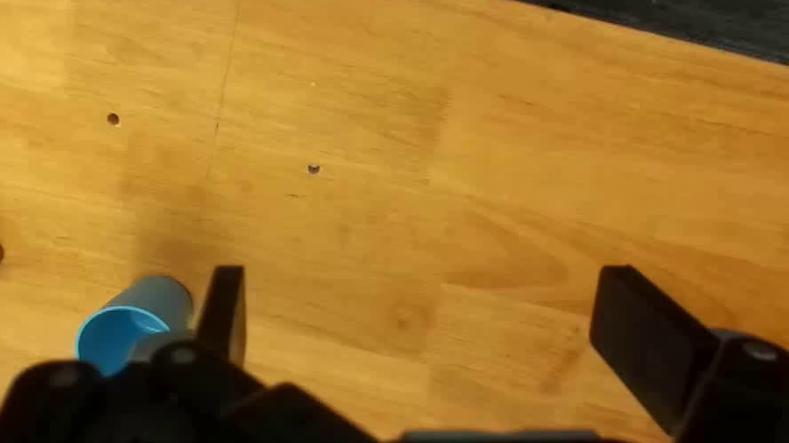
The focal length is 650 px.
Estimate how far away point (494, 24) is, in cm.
46.0
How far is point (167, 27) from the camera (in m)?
0.481
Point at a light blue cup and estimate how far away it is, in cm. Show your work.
Pixel: (114, 336)
Edges: (75, 353), (188, 293)
Size in pixels = √((188 - 75)² + (353 - 293)²) = 128 px
Physical size ≈ 9.3 cm
Distance = focal length · physical size / size in pixels = 650 · 9.3 / 128 = 47.2 cm
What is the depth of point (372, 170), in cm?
50.2
